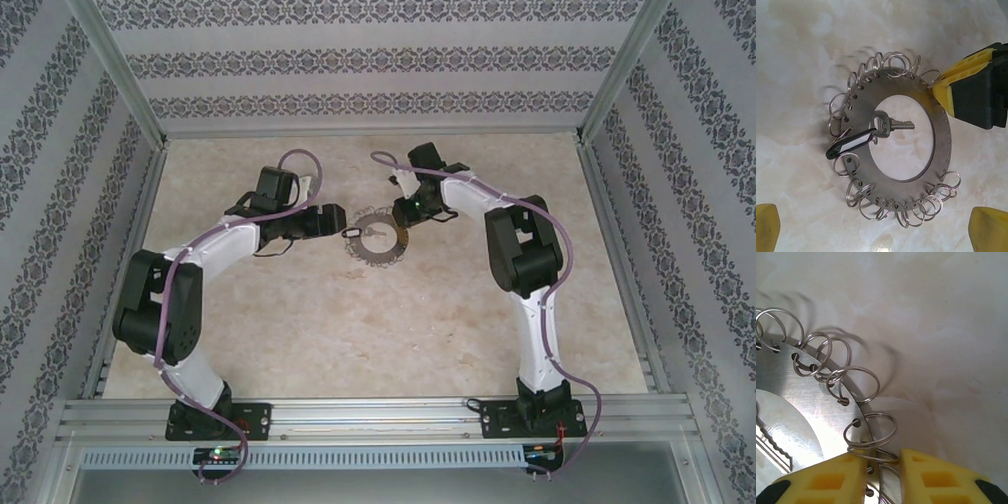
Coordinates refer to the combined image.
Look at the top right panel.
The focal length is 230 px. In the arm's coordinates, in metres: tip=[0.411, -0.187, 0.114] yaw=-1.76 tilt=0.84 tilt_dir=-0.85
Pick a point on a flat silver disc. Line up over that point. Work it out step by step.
Flat silver disc: pixel (942, 149)
Going straight down, the gripper lands at: (800, 196)
Offset right in the picture ≈ 0.157 m
Offset up in the picture ≈ 0.045 m
Picture right, in the arm's axes = (cos(yaw), sin(yaw)) = (cos(-1.76), sin(-1.76)) = (-0.188, -0.982)
Picture up, in the arm's axes = (-sin(yaw), cos(yaw)) = (0.982, -0.188)
Move = offset right × picture right + offset up × picture up = 0.157 × (-0.188, -0.982) + 0.045 × (0.982, -0.188) = (0.015, -0.163) m
Goal = tip + move = (0.411, -0.187) + (0.015, -0.163) = (0.426, -0.350) m
Distance to move = √(0.015² + (-0.163)²) = 0.164 m
Lined up to begin with (within 0.02 m)? 0.164 ≥ 0.02, so no
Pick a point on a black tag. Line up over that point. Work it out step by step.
Black tag: pixel (850, 144)
Going straight down, the gripper lands at: (800, 196)
Offset right in the picture ≈ 0.032 m
Offset up in the picture ≈ 0.040 m
Picture right, in the arm's axes = (cos(yaw), sin(yaw)) = (cos(-1.76), sin(-1.76)) = (-0.188, -0.982)
Picture up, in the arm's axes = (-sin(yaw), cos(yaw)) = (0.982, -0.188)
Move = offset right × picture right + offset up × picture up = 0.032 × (-0.188, -0.982) + 0.040 × (0.982, -0.188) = (0.033, -0.039) m
Goal = tip + move = (0.411, -0.187) + (0.033, -0.039) = (0.444, -0.226) m
Distance to move = √(0.033² + (-0.039)²) = 0.051 m
Lined up to begin with (within 0.02 m)? 0.051 ≥ 0.02, so no
